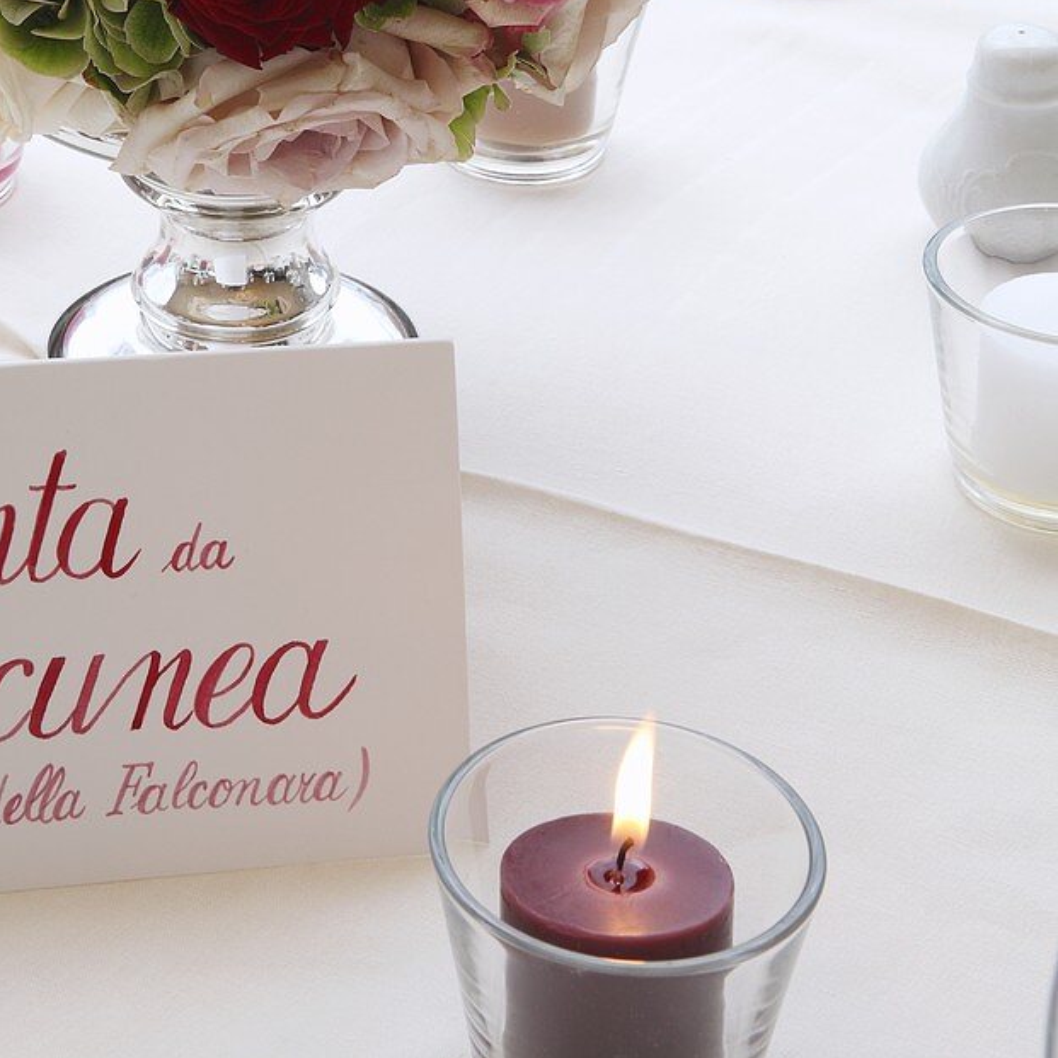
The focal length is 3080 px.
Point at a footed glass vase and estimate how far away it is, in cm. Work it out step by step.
Pixel: (224, 283)
Endpoints: (55, 321), (389, 299)
Span in the image = √((389 − 55)² + (321 − 299)²) = 335 px
Actual span ≈ 9.3 cm
Distance = focal length × actual span ÷ span in the image = 3080 × 9.3 ÷ 335 = 85.5 cm
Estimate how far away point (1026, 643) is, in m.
0.779
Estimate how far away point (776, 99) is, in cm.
103.0
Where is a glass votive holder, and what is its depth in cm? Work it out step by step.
Pixel: (554, 126)
Endpoints: (481, 179), (641, 21)
Span in the image = √((641 − 481)² + (179 − 21)²) = 225 px
Actual span ≈ 7.1 cm
Distance = focal length × actual span ÷ span in the image = 3080 × 7.1 ÷ 225 = 97.2 cm
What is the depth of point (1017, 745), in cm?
74.8
